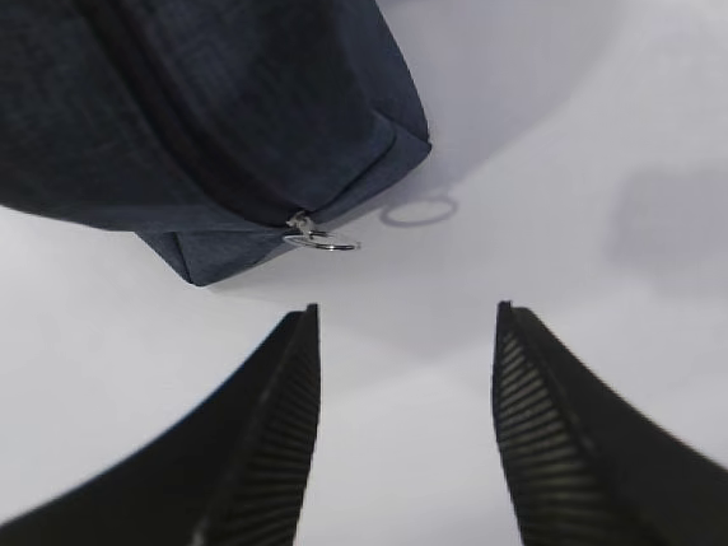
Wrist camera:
Input: Looking down the gripper's axis, how far ahead of the tips is the bag located at x=227, y=141?
Output: 5.7 cm
Input: left/right + up/down from the tool axis to the bag located at x=227, y=141
Output: Left 4.4 cm and up 2.4 cm
